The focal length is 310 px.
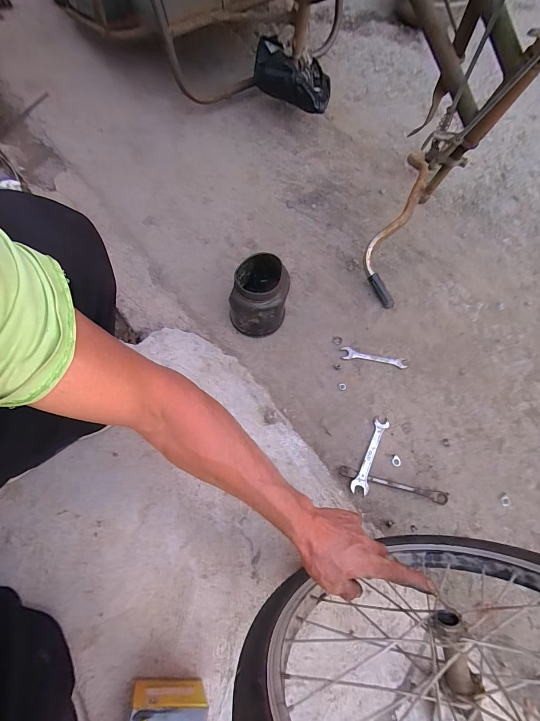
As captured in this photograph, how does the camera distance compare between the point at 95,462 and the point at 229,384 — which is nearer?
the point at 95,462

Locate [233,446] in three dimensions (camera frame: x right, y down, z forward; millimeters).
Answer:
(-43, 99, 360)

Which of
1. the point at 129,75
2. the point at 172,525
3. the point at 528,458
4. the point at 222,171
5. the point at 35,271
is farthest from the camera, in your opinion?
the point at 129,75

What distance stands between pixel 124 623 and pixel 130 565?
7.6 centimetres

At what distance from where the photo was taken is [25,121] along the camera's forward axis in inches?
42.71

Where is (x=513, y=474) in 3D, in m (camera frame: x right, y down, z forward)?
(0.536, 0.250, 0.686)

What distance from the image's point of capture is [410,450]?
694mm

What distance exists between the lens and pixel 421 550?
538 mm

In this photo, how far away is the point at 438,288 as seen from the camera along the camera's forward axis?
2.850 ft

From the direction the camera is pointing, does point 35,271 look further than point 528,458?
No

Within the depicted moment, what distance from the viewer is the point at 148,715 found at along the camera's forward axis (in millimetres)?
383

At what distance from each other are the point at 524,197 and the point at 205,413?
1291mm

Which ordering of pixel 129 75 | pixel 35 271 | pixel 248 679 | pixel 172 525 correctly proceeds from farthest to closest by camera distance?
pixel 129 75
pixel 172 525
pixel 248 679
pixel 35 271

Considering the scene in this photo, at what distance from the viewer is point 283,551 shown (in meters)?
0.56

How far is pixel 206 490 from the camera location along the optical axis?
1.920 feet

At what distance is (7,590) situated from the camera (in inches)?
18.92

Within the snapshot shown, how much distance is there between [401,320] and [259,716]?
776 mm

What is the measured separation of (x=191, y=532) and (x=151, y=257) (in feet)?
2.27

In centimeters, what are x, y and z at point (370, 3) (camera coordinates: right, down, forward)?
(57.9, -205.4, 179.6)

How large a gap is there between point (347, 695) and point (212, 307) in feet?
2.58

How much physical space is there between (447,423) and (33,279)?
79.4 cm

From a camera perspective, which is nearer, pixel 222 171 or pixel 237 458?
pixel 237 458

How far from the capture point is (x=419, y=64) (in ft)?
4.58
